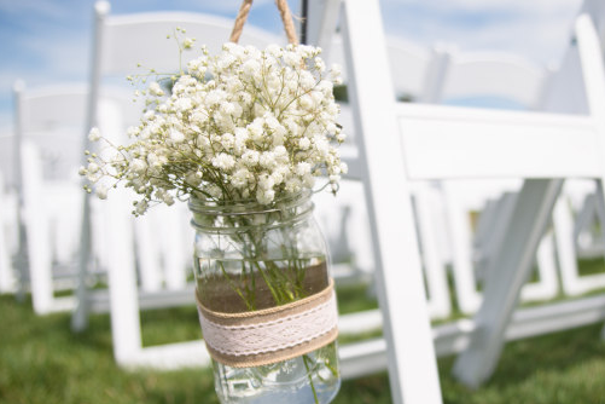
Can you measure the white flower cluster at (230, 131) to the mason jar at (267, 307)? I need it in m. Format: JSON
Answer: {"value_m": 0.134}
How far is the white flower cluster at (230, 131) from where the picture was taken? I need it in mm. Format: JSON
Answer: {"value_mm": 373}
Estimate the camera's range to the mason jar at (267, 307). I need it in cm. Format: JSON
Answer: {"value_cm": 42.6}
